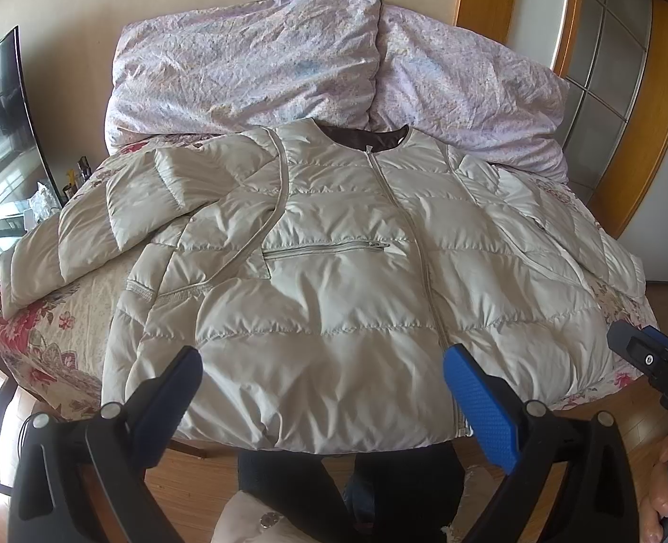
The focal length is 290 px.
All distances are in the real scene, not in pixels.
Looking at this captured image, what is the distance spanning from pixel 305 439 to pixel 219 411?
60mm

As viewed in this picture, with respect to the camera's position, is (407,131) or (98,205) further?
(407,131)

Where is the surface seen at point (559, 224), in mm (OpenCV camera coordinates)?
(402, -81, 400)

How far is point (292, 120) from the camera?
527 mm

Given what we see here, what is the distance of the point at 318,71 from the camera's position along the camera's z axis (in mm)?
492

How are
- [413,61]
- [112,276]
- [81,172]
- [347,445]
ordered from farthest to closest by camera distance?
[81,172] → [413,61] → [112,276] → [347,445]

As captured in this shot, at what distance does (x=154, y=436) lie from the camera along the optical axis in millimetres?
61

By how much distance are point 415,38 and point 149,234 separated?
25.22 inches

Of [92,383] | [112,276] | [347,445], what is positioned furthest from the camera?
[112,276]

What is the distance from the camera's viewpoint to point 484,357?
0.741 ft

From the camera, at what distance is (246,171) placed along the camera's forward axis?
15.65 inches

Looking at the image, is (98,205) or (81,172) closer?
(98,205)

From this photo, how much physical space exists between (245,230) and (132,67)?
1.993 ft

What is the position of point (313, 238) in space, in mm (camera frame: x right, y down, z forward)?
(-21, -33, 293)

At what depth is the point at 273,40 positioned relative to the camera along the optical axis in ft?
1.485

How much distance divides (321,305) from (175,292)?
0.135m

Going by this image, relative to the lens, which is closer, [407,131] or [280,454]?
[280,454]

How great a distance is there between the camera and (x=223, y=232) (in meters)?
0.294

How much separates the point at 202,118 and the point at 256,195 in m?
0.316

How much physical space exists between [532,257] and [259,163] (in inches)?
16.76

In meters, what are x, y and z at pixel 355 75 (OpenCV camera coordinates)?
(0.047, -0.400, 0.498)

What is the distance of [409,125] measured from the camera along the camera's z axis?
21.91 inches

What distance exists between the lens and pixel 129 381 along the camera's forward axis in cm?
17.5
